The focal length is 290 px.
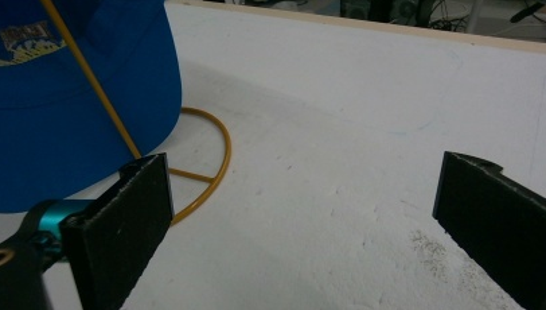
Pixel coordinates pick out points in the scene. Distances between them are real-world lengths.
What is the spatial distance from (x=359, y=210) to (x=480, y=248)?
118mm

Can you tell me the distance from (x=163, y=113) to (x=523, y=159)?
28.0 cm

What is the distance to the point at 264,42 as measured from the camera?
1.375ft

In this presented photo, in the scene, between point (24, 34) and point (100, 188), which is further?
point (100, 188)

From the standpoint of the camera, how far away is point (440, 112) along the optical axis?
258mm

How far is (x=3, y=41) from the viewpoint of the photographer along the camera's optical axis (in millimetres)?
170

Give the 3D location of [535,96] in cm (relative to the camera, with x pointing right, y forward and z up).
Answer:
(23.4, 25.9, 5.2)

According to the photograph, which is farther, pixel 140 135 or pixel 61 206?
pixel 140 135

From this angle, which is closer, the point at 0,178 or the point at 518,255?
the point at 518,255

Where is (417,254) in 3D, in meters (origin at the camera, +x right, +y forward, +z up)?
(0.083, 0.168, -0.057)

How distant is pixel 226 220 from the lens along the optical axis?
200 mm

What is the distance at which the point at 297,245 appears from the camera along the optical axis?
18.0 centimetres

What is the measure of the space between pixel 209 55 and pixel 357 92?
0.220 m

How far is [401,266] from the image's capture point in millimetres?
164

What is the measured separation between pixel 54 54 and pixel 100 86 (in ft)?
0.102

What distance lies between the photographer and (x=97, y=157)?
23.1 centimetres

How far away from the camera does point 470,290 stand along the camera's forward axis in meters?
0.151

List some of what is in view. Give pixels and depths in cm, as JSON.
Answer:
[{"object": "white mat", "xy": [363, 113], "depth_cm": 27.0}, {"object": "cap", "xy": [66, 93], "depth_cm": 19.9}]
